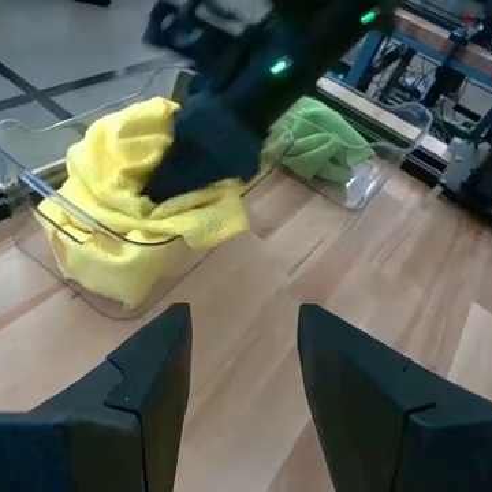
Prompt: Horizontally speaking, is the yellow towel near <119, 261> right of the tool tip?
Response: No

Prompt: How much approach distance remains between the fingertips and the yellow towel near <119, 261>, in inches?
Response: Estimated 8.1 inches.

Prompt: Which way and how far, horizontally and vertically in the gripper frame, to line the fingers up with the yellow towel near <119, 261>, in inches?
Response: Move 3.0 inches to the left and 2.5 inches down.

